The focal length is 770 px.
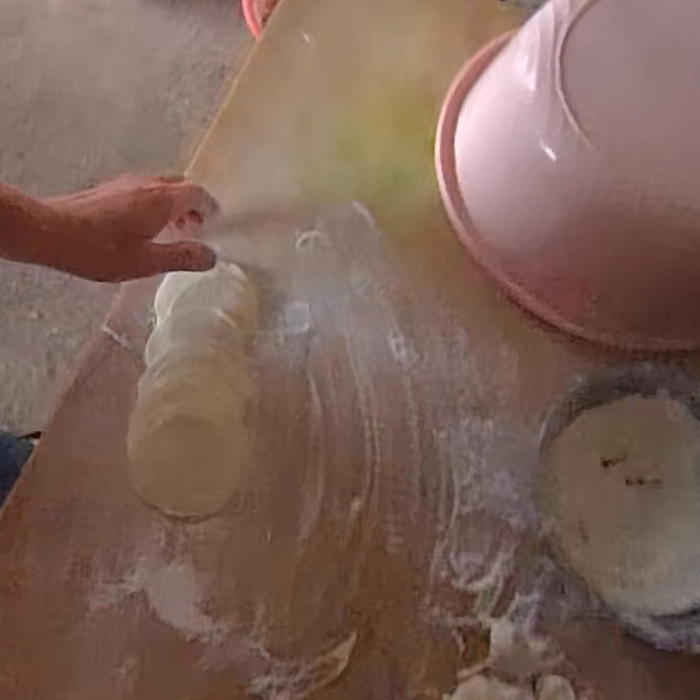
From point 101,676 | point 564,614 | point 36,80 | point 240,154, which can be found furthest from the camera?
point 36,80

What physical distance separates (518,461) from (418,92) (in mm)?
334

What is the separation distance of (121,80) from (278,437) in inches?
48.34

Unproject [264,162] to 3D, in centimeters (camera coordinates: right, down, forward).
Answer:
(-7.3, -16.1, 64.4)

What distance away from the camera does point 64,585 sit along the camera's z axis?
1.715ft

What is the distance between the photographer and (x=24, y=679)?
49.5 cm

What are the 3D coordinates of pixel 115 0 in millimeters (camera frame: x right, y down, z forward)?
(-491, -733, 1512)

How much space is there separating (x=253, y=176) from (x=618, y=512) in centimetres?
38.5

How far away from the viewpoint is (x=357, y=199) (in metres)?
0.655

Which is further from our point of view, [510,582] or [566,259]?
[566,259]

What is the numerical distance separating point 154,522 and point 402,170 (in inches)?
14.04

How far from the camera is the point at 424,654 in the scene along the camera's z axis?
1.813ft

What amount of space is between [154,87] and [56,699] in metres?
1.316

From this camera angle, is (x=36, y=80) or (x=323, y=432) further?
(x=36, y=80)

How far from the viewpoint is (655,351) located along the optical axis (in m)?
0.625

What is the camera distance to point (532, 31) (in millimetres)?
618

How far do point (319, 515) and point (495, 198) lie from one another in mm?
298

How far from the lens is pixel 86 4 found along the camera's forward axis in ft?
4.953

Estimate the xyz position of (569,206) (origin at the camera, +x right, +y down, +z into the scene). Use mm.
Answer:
(177, -118, 640)

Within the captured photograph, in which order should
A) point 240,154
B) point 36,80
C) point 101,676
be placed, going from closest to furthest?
point 101,676 → point 240,154 → point 36,80

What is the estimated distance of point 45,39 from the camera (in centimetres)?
151.9

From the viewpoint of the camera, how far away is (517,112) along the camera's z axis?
63.1 centimetres

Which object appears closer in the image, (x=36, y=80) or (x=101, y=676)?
(x=101, y=676)
